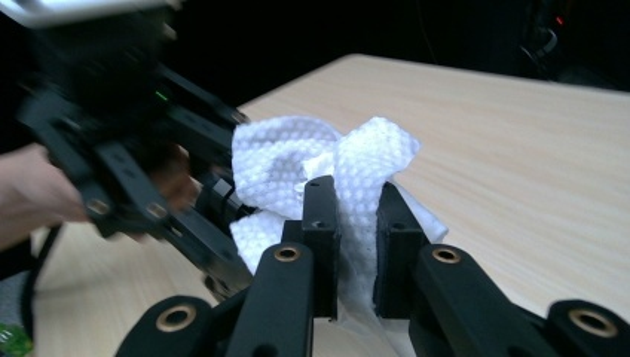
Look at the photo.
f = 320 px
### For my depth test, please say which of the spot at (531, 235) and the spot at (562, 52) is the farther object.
The spot at (562, 52)

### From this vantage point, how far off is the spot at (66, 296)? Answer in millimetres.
289 millimetres

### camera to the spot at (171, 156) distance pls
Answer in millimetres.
195 millimetres

